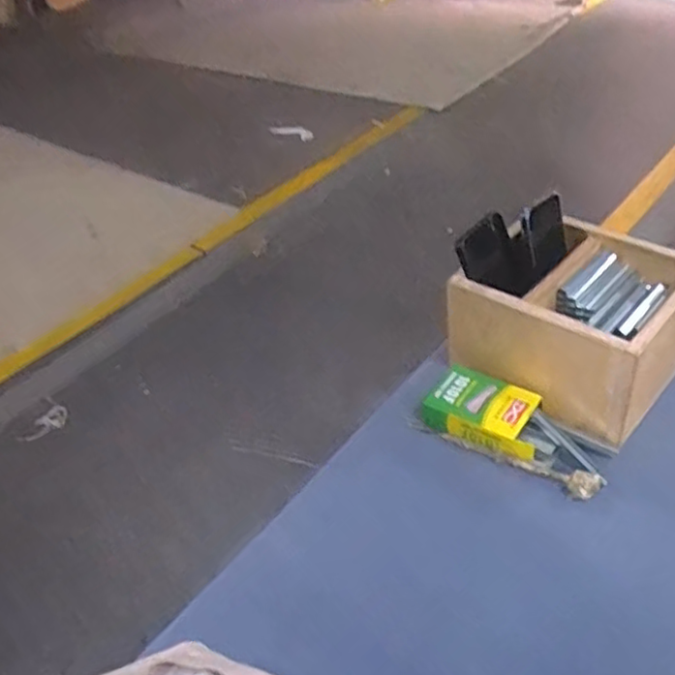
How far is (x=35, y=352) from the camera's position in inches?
88.06

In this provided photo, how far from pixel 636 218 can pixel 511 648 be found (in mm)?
2170

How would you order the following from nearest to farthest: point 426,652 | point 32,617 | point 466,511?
point 426,652
point 466,511
point 32,617

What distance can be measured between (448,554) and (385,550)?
0.202ft

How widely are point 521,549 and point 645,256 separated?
373mm

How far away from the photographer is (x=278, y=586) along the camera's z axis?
2.067 feet

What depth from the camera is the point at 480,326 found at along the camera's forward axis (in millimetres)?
713

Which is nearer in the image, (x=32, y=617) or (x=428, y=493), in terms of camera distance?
(x=428, y=493)

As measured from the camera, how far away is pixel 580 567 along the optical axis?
0.592 m

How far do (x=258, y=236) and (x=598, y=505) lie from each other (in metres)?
2.059

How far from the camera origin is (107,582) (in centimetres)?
175.3

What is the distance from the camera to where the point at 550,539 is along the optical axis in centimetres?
61.8

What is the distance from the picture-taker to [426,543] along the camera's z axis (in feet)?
2.111

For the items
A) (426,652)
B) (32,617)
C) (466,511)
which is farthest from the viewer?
(32,617)

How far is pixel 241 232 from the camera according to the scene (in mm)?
2556

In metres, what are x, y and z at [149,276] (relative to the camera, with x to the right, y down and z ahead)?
(-0.673, -0.217, 2.432)

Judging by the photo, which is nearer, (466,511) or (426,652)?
(426,652)

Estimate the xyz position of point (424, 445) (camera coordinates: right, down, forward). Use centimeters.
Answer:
(9.3, 11.6, 70.1)

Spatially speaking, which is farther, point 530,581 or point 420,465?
point 420,465

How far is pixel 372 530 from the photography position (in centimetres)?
65.7

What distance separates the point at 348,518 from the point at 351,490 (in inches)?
1.22

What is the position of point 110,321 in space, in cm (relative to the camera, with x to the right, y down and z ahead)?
(-73.9, -5.2, 221.5)

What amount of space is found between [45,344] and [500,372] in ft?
6.200
